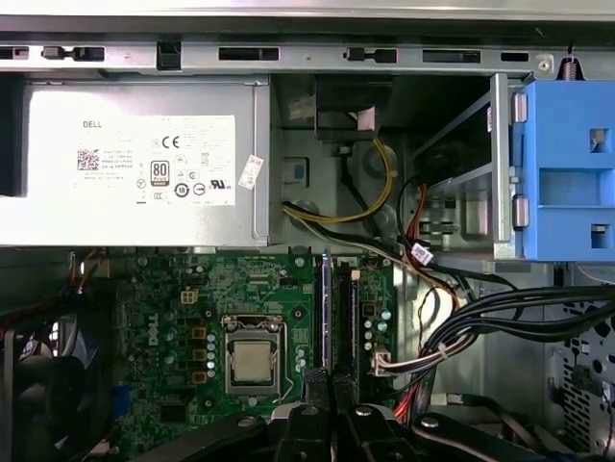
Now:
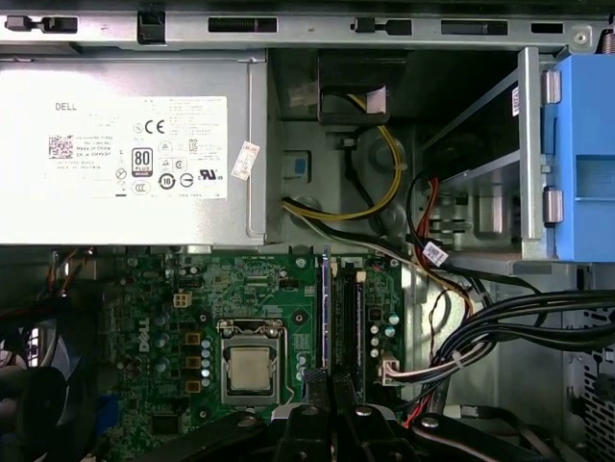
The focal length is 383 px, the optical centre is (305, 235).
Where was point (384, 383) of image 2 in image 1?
[377, 374]
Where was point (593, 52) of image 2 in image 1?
[554, 78]
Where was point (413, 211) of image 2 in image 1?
[404, 214]
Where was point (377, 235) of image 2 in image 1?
[370, 236]
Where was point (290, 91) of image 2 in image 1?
[290, 106]
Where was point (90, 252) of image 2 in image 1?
[104, 252]
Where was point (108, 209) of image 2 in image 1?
[129, 214]
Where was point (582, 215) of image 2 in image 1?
[546, 220]
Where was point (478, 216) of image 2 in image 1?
[464, 218]
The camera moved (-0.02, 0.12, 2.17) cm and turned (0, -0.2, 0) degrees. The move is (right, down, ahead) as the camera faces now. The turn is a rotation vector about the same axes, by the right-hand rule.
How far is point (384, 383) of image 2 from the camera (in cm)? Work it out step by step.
Match in image 1: (377, 374)
Lens distortion: small
Corrected for the turn = (377, 374) rotated by (0, 0.2, 0) degrees = (378, 374)
Shift in y = 374 - 383 = -9 px, too small to triangulate
Estimated depth: about 27.3 cm
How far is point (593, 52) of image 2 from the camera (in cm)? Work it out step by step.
Match in image 1: (554, 78)
Lens distortion: small
Corrected for the turn = (554, 78) rotated by (0, 0.2, 0) degrees = (556, 78)
Shift in x = 556 - 593 = -37 px
Pixels from centre = 556 - 305 = 251 px
Depth = (focal length * move right - pixels from centre * move ahead) / shift = (383 * (-0.02) - 251 * 2.17) / (-37) = (-7.66 - 544.67) / (-37) = -552.33 / (-37) = 14.9 cm
